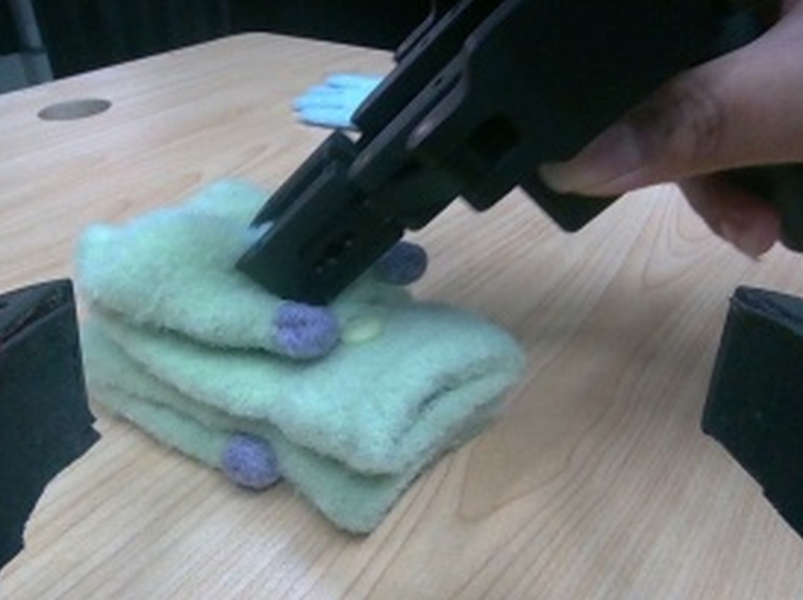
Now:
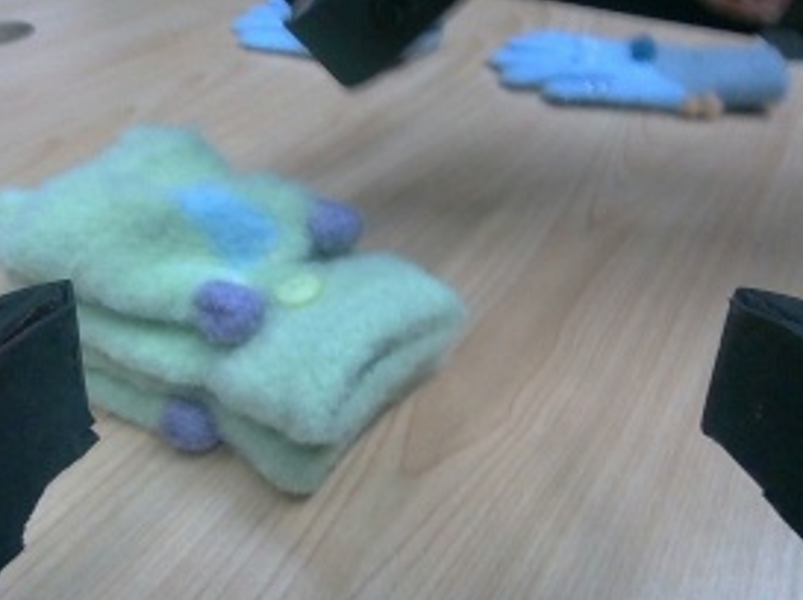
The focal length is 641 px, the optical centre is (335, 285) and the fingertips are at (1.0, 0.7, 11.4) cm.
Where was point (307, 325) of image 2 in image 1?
[369, 359]
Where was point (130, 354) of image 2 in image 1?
[198, 386]
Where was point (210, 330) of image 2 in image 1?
[289, 343]
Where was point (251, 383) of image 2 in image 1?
[314, 412]
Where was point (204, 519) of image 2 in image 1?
[262, 554]
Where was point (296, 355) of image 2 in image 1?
[359, 386]
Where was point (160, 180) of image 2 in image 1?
[236, 221]
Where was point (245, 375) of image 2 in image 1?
[309, 404]
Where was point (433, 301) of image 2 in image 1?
[492, 343]
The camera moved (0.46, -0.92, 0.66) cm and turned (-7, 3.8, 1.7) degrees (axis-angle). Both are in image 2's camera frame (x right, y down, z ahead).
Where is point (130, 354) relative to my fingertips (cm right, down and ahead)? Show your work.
In image 1: (198, 386)
Lens distortion: small
With the camera's turn undone = (198, 386) rotated by (7, -3.8, -1.7) degrees = (157, 312)
Parallax in y = 312 - 354 = -42 px
Pixels from centre = 312 - 285 = 27 px
Depth = (focal length * move down - pixels from centre * move ahead) / parallax = (641 * (-0.92) - 27 * 0.66) / (-42) = (-589.72 - 17.82) / (-42) = -607.54 / (-42) = 14.5 cm
Right of the camera = (x - centre x) * depth / focal length = (130 - 335) * 14.5 / 641 = -4.6 cm
Down from the camera = (y - centre y) * depth / focal length = (354 - 285) * 14.5 / 641 = 1.6 cm
Offset = (right, down, depth) - fingertips = (-4.6, 1.6, 14.5) - (1.0, 0.7, 11.4) = (-5.6, 0.9, 3.1) cm
Between the fingers? no
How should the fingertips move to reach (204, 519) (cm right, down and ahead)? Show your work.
In image 1: (262, 554)
Lens distortion: small
With the camera's turn undone = (262, 554) rotated by (7, -3.8, -1.7) degrees = (229, 471)
Parallax in y = 471 - 519 = -48 px
Pixels from centre = 471 - 285 = 186 px
Depth = (focal length * move down - pixels from centre * move ahead) / parallax = (641 * (-0.92) - 186 * 0.66) / (-48) = (-589.72 - 122.76) / (-48) = -712.48 / (-48) = 14.8 cm
Right of the camera = (x - centre x) * depth / focal length = (204 - 335) * 14.8 / 641 = -3.0 cm
Down from the camera = (y - centre y) * depth / focal length = (519 - 285) * 14.8 / 641 = 5.4 cm
Offset = (right, down, depth) - fingertips = (-3.0, 5.4, 14.8) - (1.0, 0.7, 11.4) = (-4.0, 4.7, 3.4) cm
Between the fingers? no
